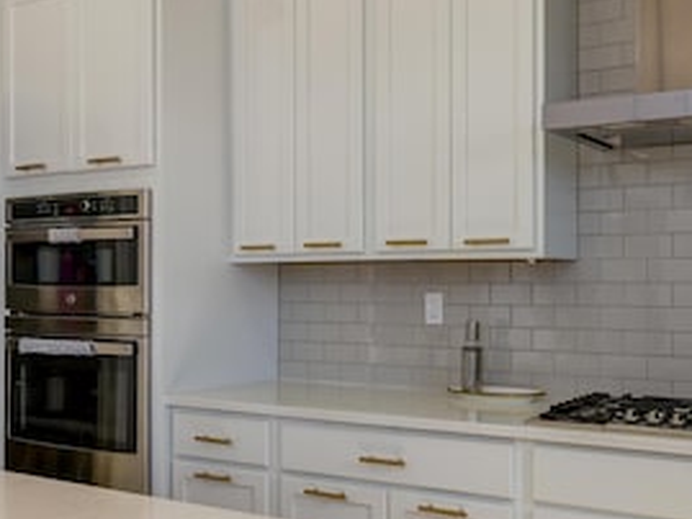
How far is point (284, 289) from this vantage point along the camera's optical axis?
4033 millimetres

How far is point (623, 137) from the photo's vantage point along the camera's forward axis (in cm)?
307

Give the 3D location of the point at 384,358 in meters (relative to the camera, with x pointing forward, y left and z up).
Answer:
(3.76, -0.15, -0.38)

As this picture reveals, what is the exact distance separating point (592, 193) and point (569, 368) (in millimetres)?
586

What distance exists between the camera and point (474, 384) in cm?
335

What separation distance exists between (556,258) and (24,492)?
1.90 metres

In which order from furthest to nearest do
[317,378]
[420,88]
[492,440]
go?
[317,378] → [420,88] → [492,440]

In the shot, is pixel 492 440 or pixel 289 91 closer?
pixel 492 440

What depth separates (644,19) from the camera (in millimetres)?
2914

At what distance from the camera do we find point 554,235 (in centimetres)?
314

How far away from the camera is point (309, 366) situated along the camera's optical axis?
394 centimetres

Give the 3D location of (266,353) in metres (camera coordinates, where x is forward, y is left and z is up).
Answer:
(3.97, 0.32, -0.38)

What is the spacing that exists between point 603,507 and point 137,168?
1.95 meters

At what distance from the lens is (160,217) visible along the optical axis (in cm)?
347

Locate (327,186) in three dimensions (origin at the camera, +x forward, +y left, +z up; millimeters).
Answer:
(3495, 63, 254)

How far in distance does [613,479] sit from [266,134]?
1784mm

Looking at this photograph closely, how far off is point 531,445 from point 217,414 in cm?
115

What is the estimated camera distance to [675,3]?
9.39 feet

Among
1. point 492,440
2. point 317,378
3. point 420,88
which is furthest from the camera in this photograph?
point 317,378

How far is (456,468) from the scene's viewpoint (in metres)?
2.84

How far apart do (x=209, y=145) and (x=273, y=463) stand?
121cm

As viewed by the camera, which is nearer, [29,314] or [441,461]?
[441,461]
